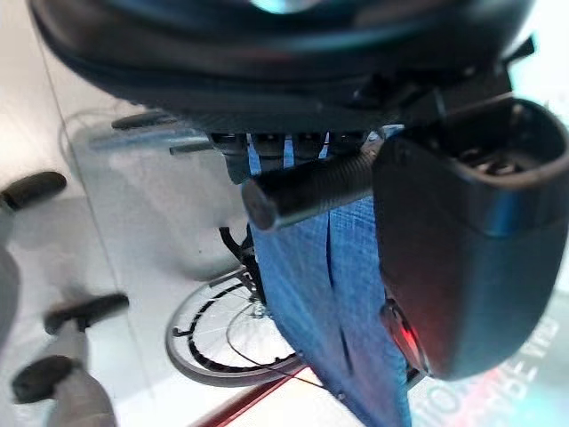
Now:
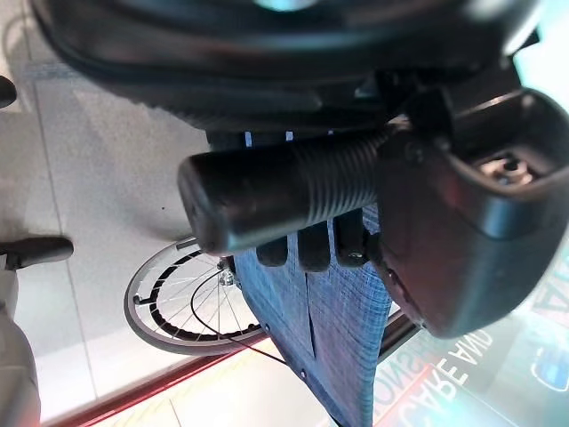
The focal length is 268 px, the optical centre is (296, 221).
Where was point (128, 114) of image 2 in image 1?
[158, 177]
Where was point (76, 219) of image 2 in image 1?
[129, 275]
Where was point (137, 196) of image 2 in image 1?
[175, 245]
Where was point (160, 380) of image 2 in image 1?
[222, 414]
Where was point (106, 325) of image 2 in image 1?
[164, 366]
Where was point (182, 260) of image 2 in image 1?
[219, 294]
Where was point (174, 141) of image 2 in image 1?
[199, 191]
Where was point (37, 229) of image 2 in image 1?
[97, 291]
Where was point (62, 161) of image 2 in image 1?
[111, 228]
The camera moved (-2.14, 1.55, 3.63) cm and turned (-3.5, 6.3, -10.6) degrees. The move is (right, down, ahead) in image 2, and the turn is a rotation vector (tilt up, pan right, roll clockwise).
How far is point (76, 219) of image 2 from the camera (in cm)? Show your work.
In image 1: (129, 275)
Lens distortion: small
Without the rotation = (129, 275) rotated by (3.5, -6.3, 10.6) degrees = (80, 225)
Parallax in y = 225 - 219 = 6 px, too small to triangulate
Depth ≈ 64.3 cm
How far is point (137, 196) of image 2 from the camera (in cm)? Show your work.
In image 1: (175, 245)
Lens distortion: small
Without the rotation = (175, 245) rotated by (3.5, -6.3, 10.6) degrees = (137, 203)
Parallax in y = 203 - 196 = 7 px, too small to triangulate
Depth ≈ 70.3 cm
